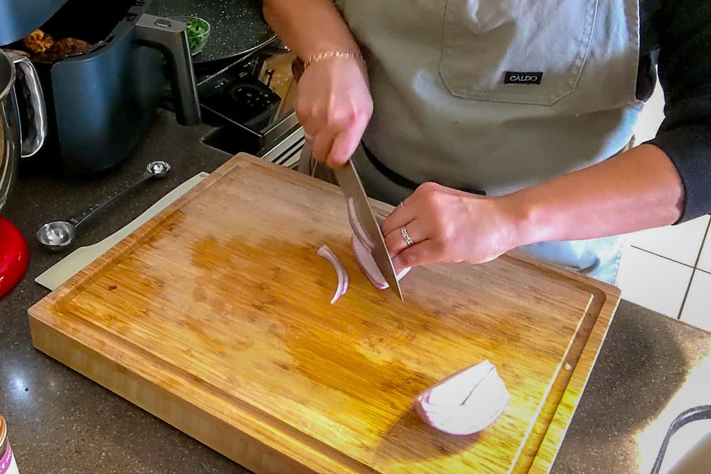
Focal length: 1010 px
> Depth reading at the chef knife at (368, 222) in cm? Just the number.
96.6
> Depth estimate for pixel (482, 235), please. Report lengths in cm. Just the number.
89.9
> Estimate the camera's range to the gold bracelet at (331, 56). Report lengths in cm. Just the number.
102.2
